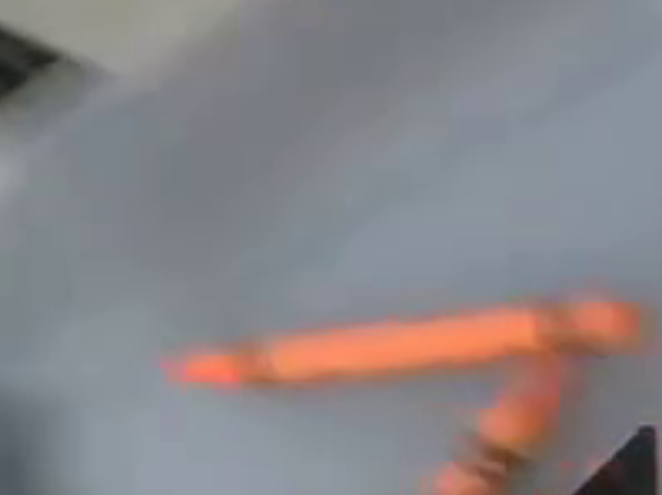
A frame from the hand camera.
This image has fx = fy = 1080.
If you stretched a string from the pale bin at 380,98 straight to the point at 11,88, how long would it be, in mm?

85 mm or so.

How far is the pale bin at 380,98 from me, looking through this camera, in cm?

I'd estimate 18.8 cm.

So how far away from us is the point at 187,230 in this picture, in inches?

About 8.1 in from the camera.

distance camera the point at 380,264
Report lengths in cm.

About 20.7 cm from the camera.

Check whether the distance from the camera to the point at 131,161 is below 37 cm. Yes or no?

Yes.

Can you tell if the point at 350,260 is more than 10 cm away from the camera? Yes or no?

Yes.

